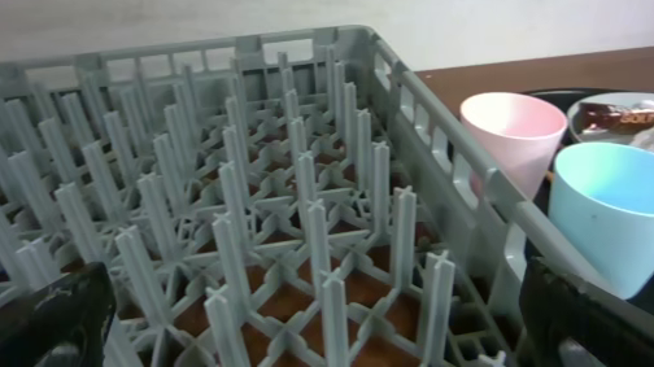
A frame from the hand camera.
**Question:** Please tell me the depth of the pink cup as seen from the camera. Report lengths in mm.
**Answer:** 355 mm

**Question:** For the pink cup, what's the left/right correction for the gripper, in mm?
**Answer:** right: 167 mm

